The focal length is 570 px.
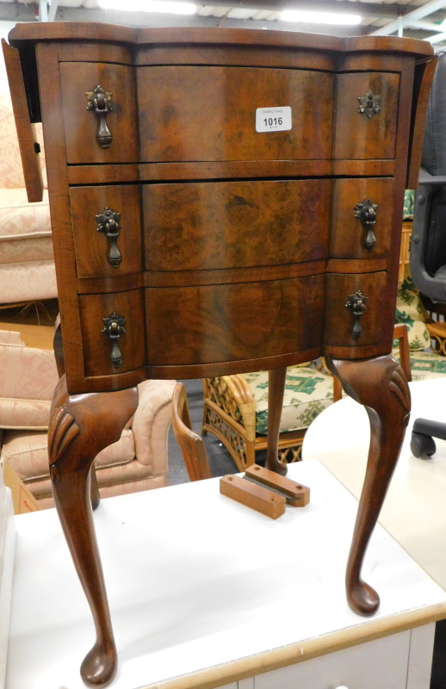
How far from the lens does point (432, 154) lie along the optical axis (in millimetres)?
1233

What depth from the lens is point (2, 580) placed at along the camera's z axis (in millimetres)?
826

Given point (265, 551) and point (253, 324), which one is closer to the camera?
point (253, 324)

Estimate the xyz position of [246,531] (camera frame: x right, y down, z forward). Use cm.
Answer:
(4, 33, 101)

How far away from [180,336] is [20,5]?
3345mm

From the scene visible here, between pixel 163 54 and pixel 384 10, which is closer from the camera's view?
pixel 163 54

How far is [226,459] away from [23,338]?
121cm

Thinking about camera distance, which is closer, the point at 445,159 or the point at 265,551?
the point at 265,551

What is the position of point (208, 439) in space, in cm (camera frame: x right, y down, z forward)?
(-7, 47, 284)

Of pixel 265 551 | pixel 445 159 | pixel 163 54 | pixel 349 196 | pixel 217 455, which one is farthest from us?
pixel 217 455

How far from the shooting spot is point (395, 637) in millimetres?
822

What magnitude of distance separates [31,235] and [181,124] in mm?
1136

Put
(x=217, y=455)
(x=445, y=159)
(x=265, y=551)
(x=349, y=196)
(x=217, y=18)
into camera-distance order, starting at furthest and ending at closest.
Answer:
(x=217, y=18), (x=217, y=455), (x=445, y=159), (x=265, y=551), (x=349, y=196)

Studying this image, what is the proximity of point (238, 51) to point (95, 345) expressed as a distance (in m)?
0.37

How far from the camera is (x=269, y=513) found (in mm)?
1038

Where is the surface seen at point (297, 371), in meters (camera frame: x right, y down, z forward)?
(0.35, 0.13, 2.69)

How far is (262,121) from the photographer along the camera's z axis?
0.67 meters

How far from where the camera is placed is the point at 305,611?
82 cm

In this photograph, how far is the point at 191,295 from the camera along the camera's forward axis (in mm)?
709

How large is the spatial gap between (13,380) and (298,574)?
104cm

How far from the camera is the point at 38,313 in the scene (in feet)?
6.42

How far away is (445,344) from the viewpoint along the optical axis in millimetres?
3062

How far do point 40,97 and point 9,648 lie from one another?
704mm
